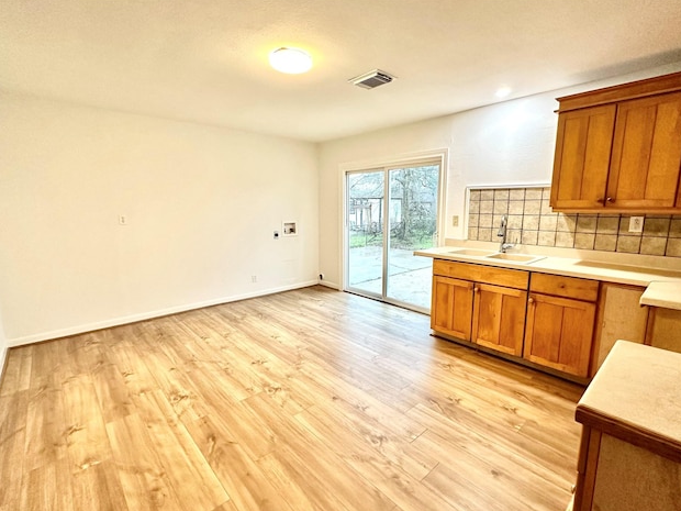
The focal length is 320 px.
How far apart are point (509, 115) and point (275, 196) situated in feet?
10.6

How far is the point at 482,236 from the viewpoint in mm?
3470

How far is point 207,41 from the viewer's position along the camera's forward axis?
208 cm

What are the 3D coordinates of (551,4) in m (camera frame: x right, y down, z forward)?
(1.10, -1.30, 1.69)

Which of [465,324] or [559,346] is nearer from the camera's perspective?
[559,346]

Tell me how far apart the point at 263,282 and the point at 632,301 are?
427 cm

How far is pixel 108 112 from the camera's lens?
3491 mm

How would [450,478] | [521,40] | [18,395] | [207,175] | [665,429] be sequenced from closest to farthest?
1. [665,429]
2. [450,478]
3. [521,40]
4. [18,395]
5. [207,175]

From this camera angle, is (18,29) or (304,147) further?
(304,147)

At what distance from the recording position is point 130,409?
7.40 feet

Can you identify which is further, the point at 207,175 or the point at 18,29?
the point at 207,175

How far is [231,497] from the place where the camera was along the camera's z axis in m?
1.57

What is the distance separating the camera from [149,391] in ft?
8.09

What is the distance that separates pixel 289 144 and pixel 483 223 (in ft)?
10.3

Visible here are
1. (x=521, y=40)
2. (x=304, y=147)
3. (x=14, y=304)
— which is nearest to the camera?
(x=521, y=40)

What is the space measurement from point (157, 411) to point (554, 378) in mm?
3044

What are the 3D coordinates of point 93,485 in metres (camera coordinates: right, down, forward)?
(-1.26, 1.17, 1.65)

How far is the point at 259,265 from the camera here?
195 inches

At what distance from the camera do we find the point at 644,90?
2.22m

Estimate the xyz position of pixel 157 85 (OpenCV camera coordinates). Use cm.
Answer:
(-158, -147, 281)

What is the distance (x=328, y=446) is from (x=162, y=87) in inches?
124

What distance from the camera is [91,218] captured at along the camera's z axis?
11.5ft

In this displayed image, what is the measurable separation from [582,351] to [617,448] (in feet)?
6.65
